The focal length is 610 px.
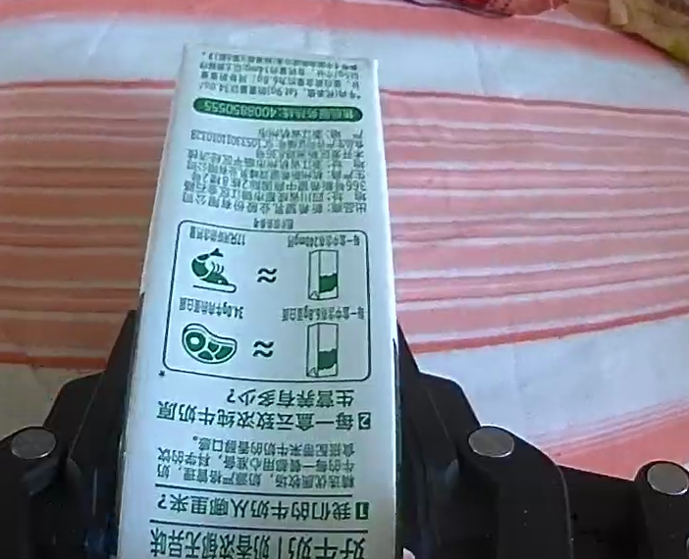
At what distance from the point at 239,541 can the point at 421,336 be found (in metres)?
0.066

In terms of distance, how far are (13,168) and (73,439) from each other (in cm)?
7.5

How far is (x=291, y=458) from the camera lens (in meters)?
0.083

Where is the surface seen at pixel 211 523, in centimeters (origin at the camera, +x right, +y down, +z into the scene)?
(-1.7, 3.5, 7.7)

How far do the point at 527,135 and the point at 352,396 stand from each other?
0.360 ft

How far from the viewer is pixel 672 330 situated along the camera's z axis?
148mm

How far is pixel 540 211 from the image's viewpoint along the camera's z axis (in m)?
0.154

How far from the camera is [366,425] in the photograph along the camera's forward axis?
8.7cm

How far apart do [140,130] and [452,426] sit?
9.9 cm

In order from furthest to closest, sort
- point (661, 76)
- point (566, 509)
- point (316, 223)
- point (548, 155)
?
point (661, 76) → point (548, 155) → point (316, 223) → point (566, 509)

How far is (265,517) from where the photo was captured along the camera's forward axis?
0.257 ft

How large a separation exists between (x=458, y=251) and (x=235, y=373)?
0.073 metres

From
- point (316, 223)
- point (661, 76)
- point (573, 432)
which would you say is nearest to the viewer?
point (316, 223)

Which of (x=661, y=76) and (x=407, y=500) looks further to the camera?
(x=661, y=76)

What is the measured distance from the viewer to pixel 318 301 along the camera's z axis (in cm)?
9.5

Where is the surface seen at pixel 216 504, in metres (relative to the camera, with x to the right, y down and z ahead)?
(-0.017, 0.032, 0.078)

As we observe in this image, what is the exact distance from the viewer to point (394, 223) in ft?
0.463

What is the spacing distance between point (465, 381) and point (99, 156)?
0.321ft

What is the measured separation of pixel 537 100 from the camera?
6.85 inches

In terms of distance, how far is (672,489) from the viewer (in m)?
0.076

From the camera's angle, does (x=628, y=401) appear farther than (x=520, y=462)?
Yes

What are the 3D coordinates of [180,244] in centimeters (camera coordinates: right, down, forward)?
(-2.7, -0.5, 9.6)

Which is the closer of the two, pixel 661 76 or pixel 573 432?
pixel 573 432
